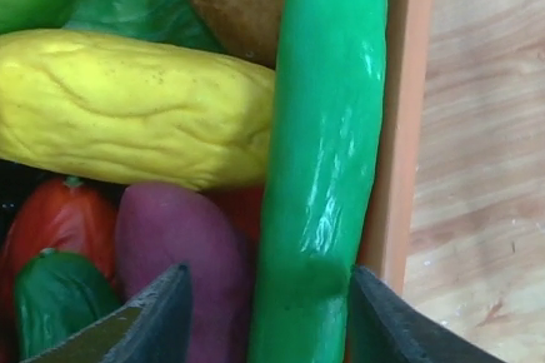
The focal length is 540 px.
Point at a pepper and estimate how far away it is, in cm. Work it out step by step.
Pixel: (333, 31)
Opposite edges: (264, 201), (365, 211)
Span in pixels = √((365 - 264)² + (211 - 201)²) = 101 px
Physical span ≈ 2.8 cm
Depth = focal length · physical span / span in pixels = 540 · 2.8 / 101 = 15.0 cm
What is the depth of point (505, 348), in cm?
35.6
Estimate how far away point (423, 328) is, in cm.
9.9
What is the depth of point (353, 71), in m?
0.145
